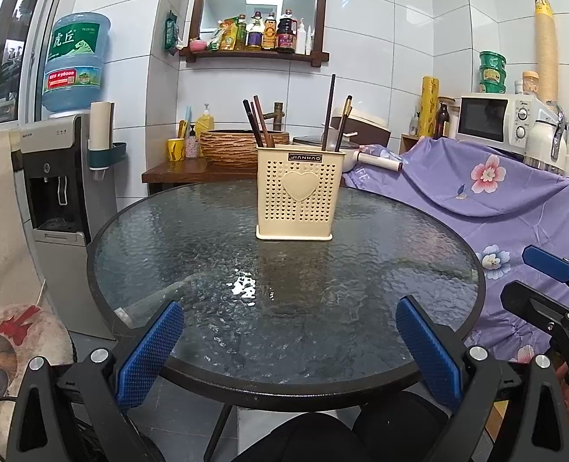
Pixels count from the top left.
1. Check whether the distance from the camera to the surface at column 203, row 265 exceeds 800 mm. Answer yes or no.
no
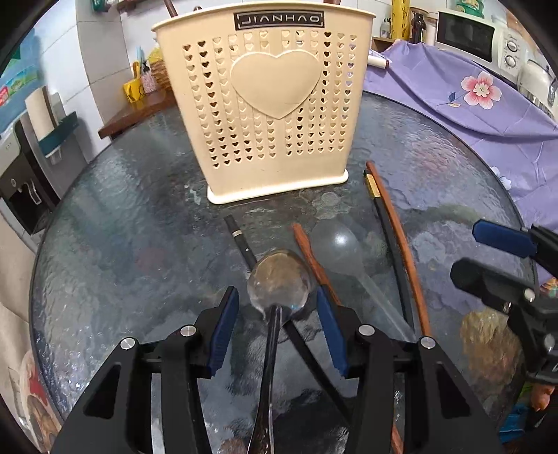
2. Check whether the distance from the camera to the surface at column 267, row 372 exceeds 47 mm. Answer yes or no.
yes
